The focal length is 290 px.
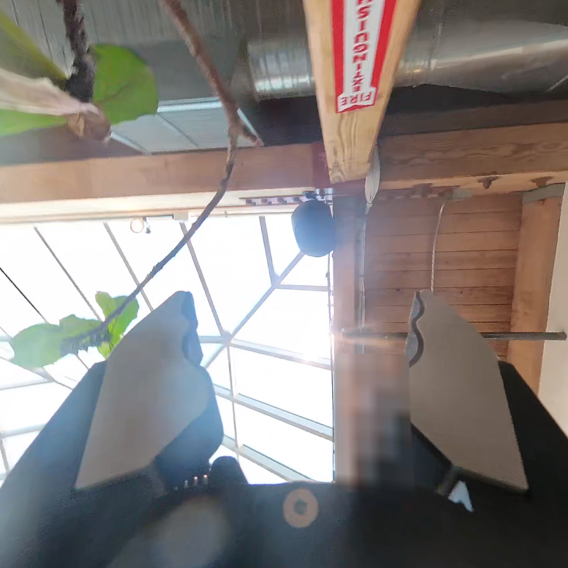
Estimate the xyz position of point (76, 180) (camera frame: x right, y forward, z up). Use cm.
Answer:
(-120.8, 186.9, 59.1)

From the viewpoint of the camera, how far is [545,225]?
1682 millimetres

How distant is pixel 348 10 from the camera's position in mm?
485

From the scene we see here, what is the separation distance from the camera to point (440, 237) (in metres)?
2.031

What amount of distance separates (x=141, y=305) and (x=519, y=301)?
4.059m

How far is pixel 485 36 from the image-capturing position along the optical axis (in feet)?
3.741

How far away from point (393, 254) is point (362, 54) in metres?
1.663

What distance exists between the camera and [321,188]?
1.615 m

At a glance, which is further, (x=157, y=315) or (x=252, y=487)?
(x=157, y=315)

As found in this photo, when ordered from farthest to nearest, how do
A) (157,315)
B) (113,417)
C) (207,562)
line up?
(157,315), (113,417), (207,562)

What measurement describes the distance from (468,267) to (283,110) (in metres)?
1.578

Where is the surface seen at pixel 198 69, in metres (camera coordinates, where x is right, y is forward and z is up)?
(-0.309, 1.180, 0.783)

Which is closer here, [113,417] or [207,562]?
[207,562]

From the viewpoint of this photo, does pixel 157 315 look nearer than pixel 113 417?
No

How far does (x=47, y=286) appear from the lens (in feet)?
13.215

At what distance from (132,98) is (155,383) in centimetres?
101.3

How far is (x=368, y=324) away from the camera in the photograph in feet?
7.151

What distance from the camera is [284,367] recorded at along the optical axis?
3.638m

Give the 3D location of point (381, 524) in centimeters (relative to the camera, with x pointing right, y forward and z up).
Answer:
(1.6, 4.3, -3.9)

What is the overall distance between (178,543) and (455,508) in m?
0.046

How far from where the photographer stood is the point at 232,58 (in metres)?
1.203

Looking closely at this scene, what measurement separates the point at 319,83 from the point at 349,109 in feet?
0.498

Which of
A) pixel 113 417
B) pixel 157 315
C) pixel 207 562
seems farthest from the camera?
pixel 157 315
